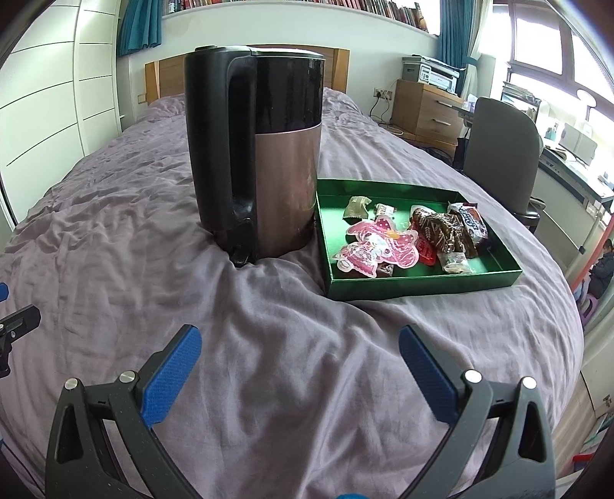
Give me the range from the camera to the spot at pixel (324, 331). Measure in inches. About 7.6 inches.
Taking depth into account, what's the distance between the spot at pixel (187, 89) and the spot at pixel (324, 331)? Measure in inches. About 8.3 inches.
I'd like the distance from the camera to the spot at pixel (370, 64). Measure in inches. About 53.0 inches.
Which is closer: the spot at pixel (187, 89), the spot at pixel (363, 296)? The spot at pixel (187, 89).
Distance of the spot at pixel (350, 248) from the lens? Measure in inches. About 10.8 inches.
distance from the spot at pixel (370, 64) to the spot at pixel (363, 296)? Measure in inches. About 78.2 inches.
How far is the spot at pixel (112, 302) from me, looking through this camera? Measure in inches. About 8.0 inches.
